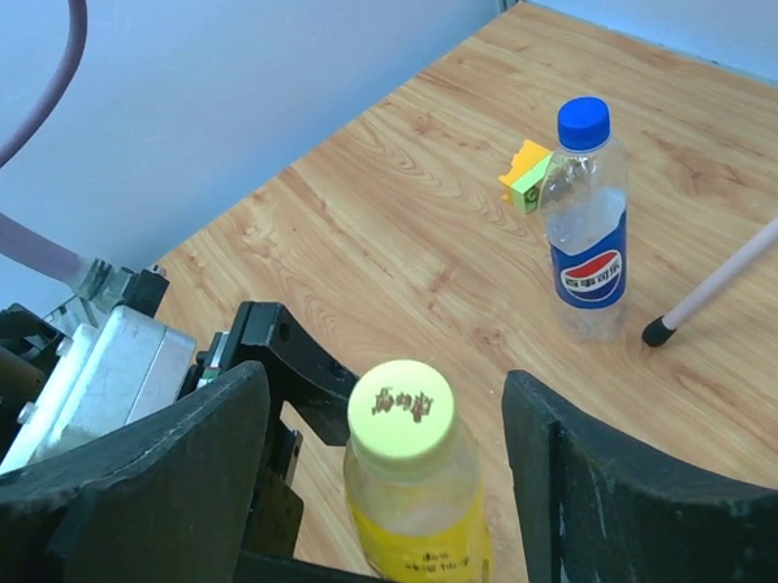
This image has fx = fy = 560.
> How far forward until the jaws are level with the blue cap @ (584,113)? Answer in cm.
About 21.8 cm.
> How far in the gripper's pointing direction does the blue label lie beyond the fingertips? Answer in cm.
About 19.8 cm.
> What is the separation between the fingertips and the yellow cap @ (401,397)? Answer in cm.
About 0.7 cm.
